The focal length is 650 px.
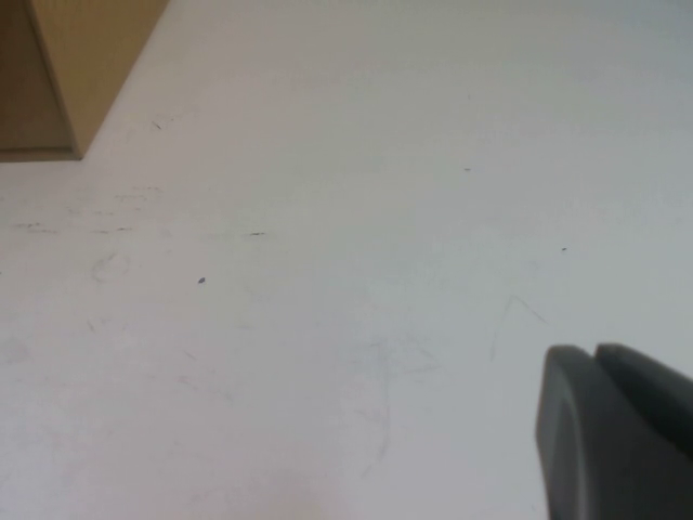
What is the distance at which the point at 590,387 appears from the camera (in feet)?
0.296

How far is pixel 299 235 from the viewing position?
1.186 ft

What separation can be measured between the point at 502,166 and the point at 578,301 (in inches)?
4.85

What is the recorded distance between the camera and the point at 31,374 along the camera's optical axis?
0.959 ft

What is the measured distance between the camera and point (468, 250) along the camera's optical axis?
34.6cm

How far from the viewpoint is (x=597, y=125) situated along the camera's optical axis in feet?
1.447

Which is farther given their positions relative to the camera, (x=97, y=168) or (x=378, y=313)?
(x=97, y=168)

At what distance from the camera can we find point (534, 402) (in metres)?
0.270

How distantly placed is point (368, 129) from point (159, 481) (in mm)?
282

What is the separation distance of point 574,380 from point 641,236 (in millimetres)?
285

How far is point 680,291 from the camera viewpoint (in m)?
0.317

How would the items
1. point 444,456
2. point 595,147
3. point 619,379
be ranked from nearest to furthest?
point 619,379, point 444,456, point 595,147

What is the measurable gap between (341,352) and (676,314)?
0.156 metres

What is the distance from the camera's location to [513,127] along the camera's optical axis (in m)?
0.444

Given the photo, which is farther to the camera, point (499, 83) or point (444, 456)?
point (499, 83)

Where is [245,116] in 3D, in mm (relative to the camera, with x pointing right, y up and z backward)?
(-67, 109, -472)

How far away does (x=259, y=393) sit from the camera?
0.916 feet

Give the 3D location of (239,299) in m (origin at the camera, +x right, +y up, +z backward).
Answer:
(-0.049, -0.016, -0.324)

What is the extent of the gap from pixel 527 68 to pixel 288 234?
0.268m

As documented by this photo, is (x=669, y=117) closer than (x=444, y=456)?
No

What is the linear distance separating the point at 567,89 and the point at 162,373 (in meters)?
0.359

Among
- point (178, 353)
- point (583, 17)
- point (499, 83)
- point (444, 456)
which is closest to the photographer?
point (444, 456)

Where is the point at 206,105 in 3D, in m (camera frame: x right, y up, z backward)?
(-0.097, 0.120, -0.486)
